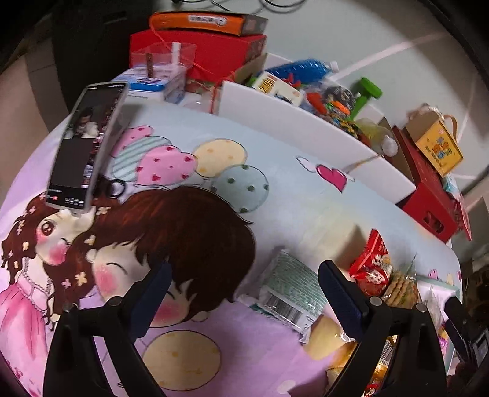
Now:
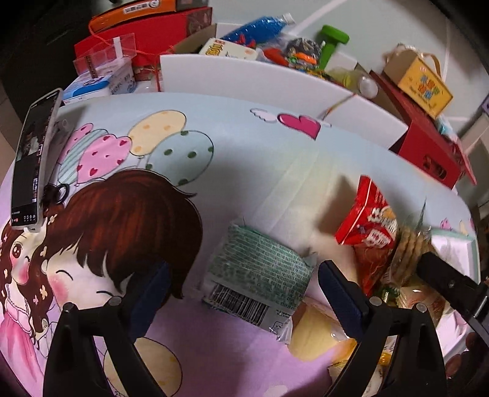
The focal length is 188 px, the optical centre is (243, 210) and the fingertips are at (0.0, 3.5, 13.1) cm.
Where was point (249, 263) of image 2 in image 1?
[292, 281]
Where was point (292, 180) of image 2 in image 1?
[322, 225]
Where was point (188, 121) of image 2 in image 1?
[248, 156]
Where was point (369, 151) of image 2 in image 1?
[380, 206]
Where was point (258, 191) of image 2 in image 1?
[299, 230]
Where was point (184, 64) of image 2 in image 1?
[243, 96]
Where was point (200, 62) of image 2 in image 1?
[258, 98]
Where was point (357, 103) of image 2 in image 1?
[379, 163]
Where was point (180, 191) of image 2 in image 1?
[241, 217]
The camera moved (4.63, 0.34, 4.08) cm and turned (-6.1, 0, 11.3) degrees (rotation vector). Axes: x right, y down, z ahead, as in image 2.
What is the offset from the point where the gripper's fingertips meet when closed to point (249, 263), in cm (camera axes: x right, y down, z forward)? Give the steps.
Same point in image 1: (292, 281)
Lens distortion: too large to triangulate
Depth by eye ≈ 10.6 cm
Right of the camera = (x - centre x) × depth / focal length = (249 - 243) × 10.6 / 188 = 0.3 cm
Down from the camera = (y - centre y) × depth / focal length = (263 - 210) × 10.6 / 188 = 3.0 cm
From the fingertips = (right, down, depth) - fingertips = (0.3, 3.0, 10.6) - (0.0, 3.5, 13.1) = (0.3, -0.5, -2.5) cm
If I closed now, would that point be between the fingertips? maybe
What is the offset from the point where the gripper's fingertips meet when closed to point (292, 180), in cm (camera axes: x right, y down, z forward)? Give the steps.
Same point in image 1: (322, 225)
Lens distortion: too large to triangulate
Depth by eye ≈ 16.1 cm
Right of the camera = (x - centre x) × depth / focal length = (292 - 243) × 16.1 / 188 = 4.2 cm
Down from the camera = (y - centre y) × depth / focal length = (180 - 210) × 16.1 / 188 = -2.6 cm
From the fingertips = (right, down, depth) - fingertips = (4.2, -2.6, 16.1) - (0.0, 3.5, 13.1) = (4.2, -6.1, 3.0) cm
If I closed now, would that point be between the fingertips? no
